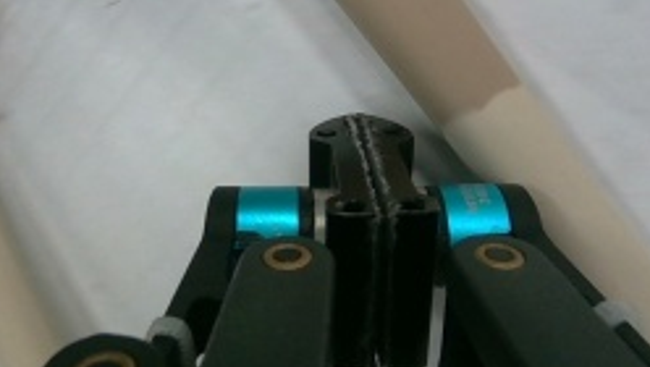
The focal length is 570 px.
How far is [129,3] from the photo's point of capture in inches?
5.86

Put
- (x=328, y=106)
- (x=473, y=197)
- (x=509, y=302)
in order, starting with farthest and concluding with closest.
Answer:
(x=328, y=106), (x=473, y=197), (x=509, y=302)

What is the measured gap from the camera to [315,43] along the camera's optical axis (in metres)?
0.122

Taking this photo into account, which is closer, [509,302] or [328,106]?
[509,302]

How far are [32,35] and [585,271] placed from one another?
6.30 inches

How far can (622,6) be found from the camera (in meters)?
0.098

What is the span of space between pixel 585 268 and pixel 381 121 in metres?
0.038

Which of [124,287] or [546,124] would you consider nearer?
[546,124]

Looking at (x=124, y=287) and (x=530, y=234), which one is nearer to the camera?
(x=530, y=234)

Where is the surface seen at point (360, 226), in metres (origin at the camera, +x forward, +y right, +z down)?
(0.074, 0.004, 0.005)

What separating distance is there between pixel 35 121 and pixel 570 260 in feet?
0.469

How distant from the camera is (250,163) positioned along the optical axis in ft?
0.412

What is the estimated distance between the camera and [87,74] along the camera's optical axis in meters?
0.152

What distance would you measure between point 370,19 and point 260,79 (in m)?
0.031

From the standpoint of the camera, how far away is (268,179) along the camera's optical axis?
12.3 cm

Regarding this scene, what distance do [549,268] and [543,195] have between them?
19 mm

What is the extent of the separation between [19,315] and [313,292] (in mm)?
98

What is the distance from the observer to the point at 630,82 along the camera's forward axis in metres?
0.096

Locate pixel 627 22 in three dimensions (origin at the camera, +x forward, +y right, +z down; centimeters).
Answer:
(9.7, 5.1, -2.8)

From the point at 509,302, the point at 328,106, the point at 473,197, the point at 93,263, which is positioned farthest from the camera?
the point at 93,263

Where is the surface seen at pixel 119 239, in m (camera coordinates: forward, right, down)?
(0.139, -0.051, 0.014)

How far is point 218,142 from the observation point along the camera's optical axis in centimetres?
13.0

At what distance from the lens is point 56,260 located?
14.7 centimetres
